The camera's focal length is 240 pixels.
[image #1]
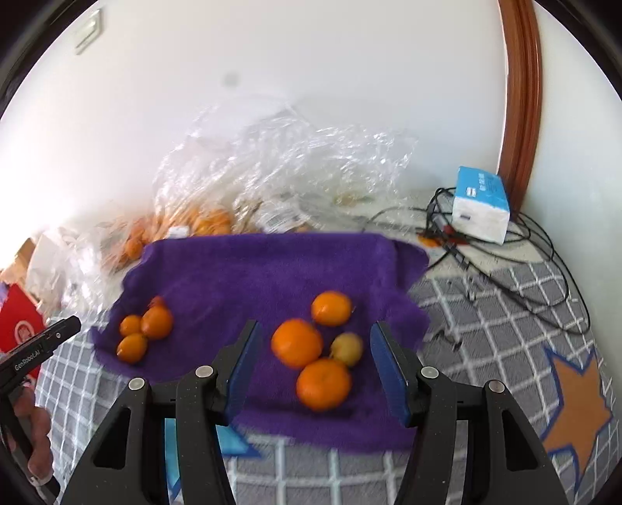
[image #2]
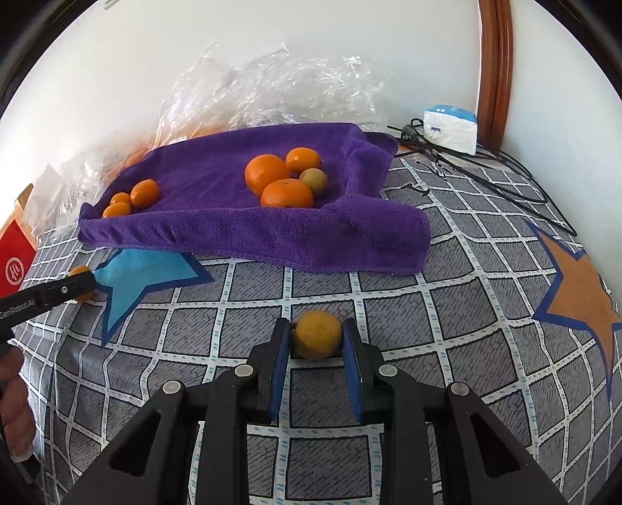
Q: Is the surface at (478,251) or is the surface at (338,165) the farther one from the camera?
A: The surface at (338,165)
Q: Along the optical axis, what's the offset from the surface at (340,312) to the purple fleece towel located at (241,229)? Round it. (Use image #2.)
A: 0.02 metres
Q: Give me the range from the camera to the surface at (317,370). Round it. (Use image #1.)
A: 0.17 metres
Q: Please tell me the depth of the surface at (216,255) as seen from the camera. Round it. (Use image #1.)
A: 0.30 metres
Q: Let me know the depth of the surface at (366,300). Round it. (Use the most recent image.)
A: 0.14 metres
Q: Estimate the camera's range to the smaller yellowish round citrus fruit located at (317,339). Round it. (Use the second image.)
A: 0.11 metres
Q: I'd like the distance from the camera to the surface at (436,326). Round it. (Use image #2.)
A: 0.12 metres
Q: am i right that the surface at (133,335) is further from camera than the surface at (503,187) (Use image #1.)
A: No
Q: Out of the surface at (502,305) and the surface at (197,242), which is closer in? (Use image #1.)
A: The surface at (502,305)
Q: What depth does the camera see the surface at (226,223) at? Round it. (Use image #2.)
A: 0.16 metres
